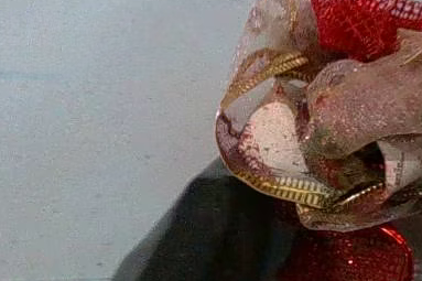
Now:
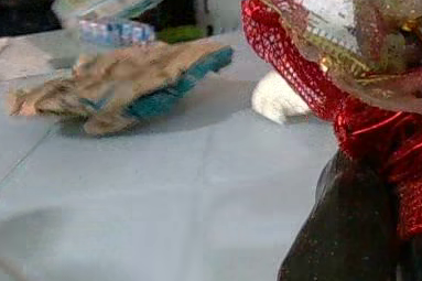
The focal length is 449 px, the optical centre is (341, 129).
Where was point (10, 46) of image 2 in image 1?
out of view
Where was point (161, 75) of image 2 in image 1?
out of view
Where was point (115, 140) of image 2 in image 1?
out of view
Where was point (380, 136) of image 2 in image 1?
moved
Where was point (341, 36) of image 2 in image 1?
moved
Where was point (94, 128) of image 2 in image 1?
out of view
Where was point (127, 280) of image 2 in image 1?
out of view
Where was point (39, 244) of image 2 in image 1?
out of view
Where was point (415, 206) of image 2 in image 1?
on the gripper
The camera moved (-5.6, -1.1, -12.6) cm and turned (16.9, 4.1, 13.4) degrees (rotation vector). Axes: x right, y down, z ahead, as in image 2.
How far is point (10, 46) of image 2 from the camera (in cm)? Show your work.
In image 1: out of view, so can't triangulate
Depth by eye ≈ 123.4 cm
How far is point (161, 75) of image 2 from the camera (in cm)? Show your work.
In image 1: out of view, so can't triangulate
Depth by eye ≈ 31.1 cm
